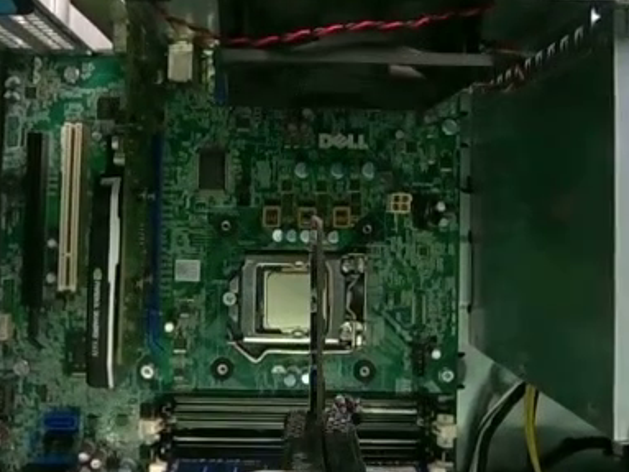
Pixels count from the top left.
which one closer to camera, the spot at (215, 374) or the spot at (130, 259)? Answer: The spot at (130, 259).
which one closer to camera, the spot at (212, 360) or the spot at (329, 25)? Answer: The spot at (329, 25).
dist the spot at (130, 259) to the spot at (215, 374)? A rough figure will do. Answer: Around 9cm.
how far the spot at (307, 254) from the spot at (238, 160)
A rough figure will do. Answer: Around 6cm.
